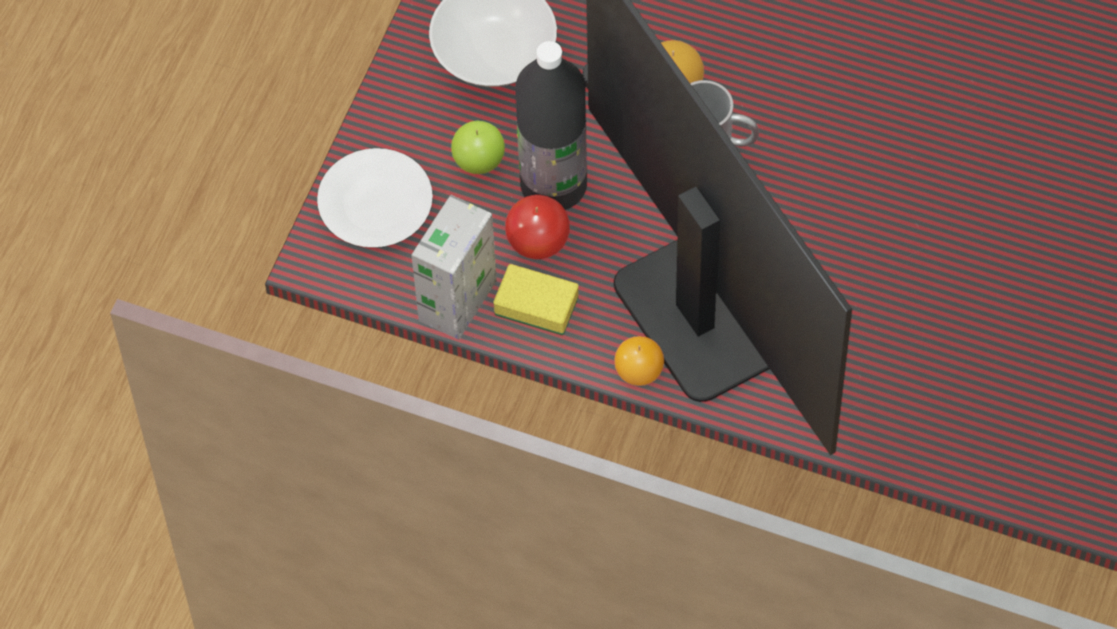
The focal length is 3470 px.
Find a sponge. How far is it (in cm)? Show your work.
Position in the image: (536, 299)
Endpoints: (500, 289), (573, 310)
Size in the image = sqrt((573 - 500)**2 + (310 - 289)**2) = 76 px
Real size ~ 9.9 cm
Distance from the camera = focal length * real size / size in the image = 3470 * 9.9 / 76 = 452.0 cm
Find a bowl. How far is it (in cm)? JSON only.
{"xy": [490, 37], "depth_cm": 464.9}
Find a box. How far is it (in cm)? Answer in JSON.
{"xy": [455, 267], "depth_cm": 428.6}
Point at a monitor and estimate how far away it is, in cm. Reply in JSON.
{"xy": [726, 244], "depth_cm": 421.2}
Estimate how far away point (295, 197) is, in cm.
557.4
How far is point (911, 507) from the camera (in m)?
5.286
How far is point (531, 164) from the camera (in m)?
4.432
